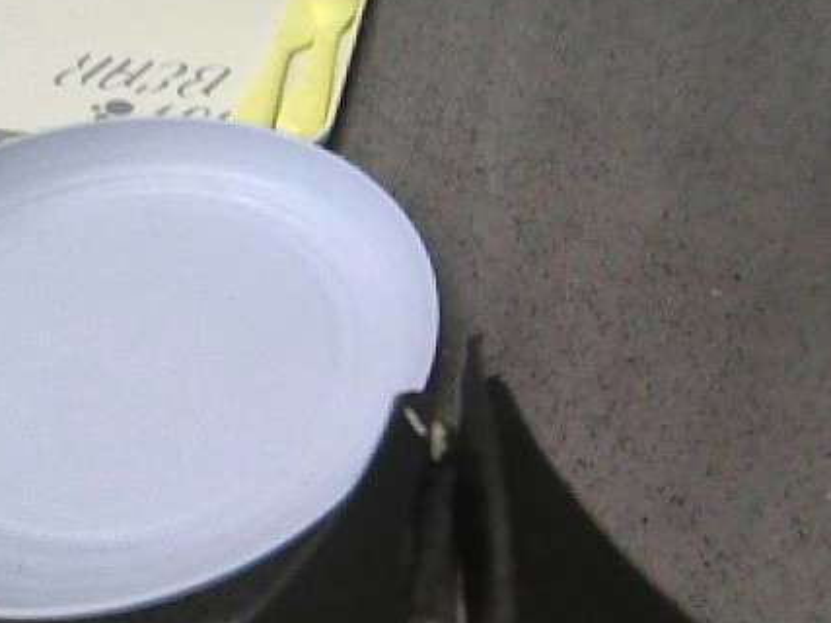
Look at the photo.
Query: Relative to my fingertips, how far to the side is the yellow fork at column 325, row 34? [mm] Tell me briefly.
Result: Maybe 66 mm to the left.
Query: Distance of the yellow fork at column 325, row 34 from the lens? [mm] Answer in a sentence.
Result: I'd say 523 mm.
